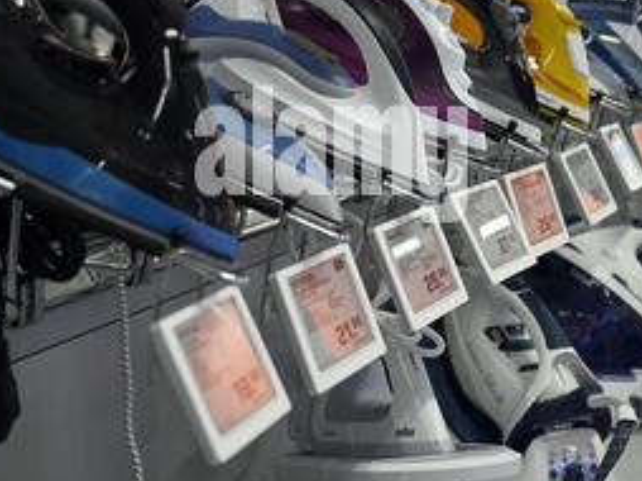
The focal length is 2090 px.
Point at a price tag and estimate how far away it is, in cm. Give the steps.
Pixel: (221, 373)
Opposite edges: (198, 305), (246, 444)
Size in pixels = √((246 − 198)² + (444 − 305)²) = 147 px
Real size ≈ 9.9 cm
Distance from the camera = focal length × real size / size in pixels = 2090 × 9.9 / 147 = 140.8 cm
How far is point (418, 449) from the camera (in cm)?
187.8
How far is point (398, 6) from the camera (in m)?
1.794
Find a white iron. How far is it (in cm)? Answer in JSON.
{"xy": [296, 64], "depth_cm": 167.9}
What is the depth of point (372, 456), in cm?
188.0
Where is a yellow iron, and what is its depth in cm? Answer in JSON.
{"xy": [539, 36], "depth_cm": 216.5}
